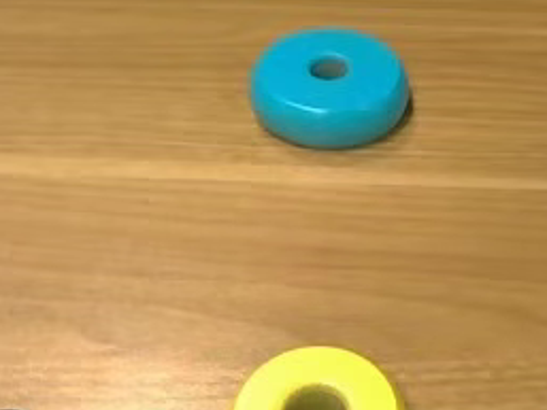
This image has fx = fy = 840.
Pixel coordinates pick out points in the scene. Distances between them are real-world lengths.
- the point at (403, 126) / the point at (260, 45) distance: 8.3 centimeters
- point-to-point distance the point at (113, 377)–the point at (420, 126): 15.3 centimeters
- far object the point at (113, 377) vs the point at (403, 126): the point at (403, 126)
